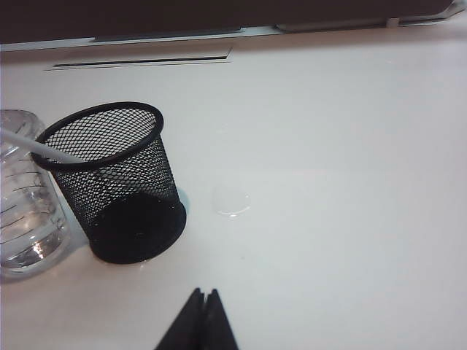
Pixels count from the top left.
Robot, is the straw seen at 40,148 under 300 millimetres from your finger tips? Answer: yes
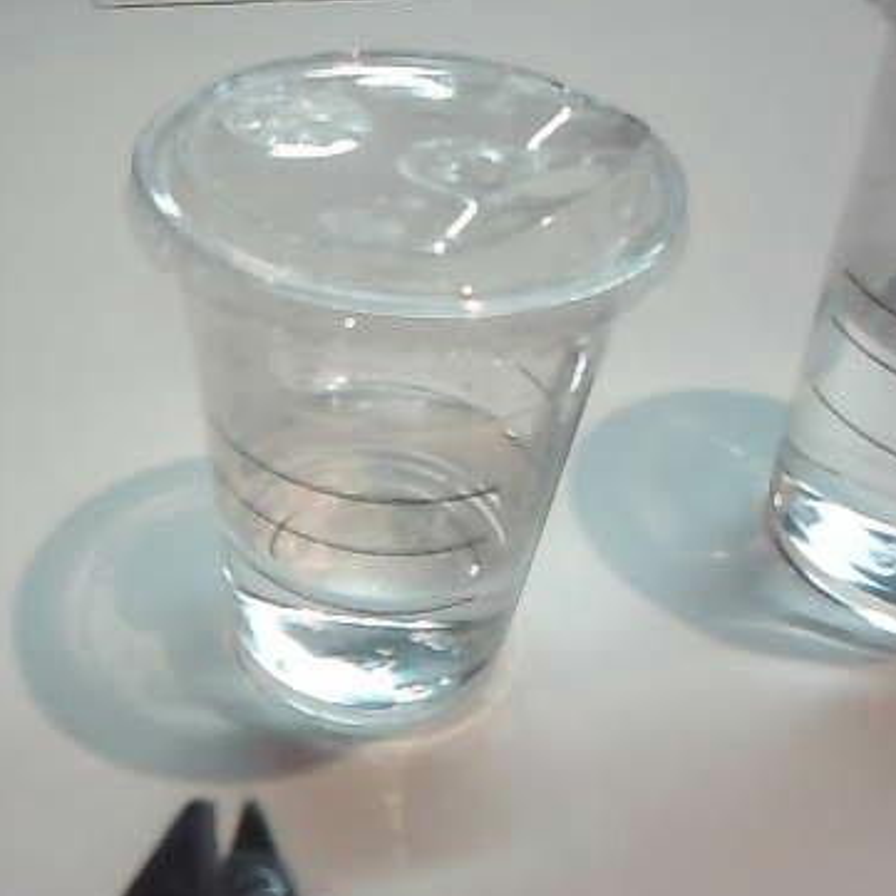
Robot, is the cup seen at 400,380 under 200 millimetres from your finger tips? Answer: yes
